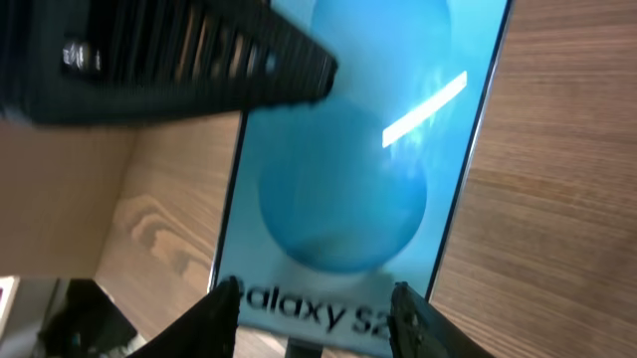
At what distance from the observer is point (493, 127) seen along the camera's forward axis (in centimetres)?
31.5

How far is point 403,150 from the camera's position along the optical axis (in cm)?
9.9

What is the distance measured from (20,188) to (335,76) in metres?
0.79

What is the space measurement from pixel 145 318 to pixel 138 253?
130 mm

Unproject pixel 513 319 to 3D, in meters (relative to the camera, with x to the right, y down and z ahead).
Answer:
(0.170, 0.122, 0.274)

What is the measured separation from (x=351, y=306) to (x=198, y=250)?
494mm

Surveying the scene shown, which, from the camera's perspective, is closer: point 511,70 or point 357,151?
point 357,151

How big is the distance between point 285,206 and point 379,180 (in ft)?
0.10

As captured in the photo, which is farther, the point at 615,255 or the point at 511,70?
the point at 511,70

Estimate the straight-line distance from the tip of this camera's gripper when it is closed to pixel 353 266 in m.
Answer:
0.02

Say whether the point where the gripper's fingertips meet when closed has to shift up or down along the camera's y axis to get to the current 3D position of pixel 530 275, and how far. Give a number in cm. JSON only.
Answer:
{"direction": "down", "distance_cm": 4.9}

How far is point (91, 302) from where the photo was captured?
6.502ft

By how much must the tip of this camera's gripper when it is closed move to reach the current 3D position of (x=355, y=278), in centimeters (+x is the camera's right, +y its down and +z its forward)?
(1.3, -0.3, 0.6)

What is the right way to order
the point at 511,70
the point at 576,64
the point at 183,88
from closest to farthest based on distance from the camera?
1. the point at 183,88
2. the point at 576,64
3. the point at 511,70

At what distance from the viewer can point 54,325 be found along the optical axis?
1964mm

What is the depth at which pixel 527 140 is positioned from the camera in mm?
295

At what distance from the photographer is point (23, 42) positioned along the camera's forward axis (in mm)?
77

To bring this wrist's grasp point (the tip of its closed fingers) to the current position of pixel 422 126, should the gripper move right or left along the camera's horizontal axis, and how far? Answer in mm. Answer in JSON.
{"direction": "right", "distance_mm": 33}

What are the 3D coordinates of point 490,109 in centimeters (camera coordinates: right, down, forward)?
(17.4, -6.8, 31.9)

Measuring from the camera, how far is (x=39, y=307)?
2.04 meters

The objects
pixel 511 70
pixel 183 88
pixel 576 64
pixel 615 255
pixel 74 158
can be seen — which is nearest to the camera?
pixel 183 88

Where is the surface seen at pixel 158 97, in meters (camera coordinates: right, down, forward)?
(-0.042, -0.021, 0.086)

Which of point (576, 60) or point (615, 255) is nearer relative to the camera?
point (615, 255)

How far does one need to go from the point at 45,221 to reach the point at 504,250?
0.82 meters

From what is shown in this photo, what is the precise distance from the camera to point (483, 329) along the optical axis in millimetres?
285

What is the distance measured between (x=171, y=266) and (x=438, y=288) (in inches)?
18.28

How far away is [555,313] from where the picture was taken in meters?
0.26
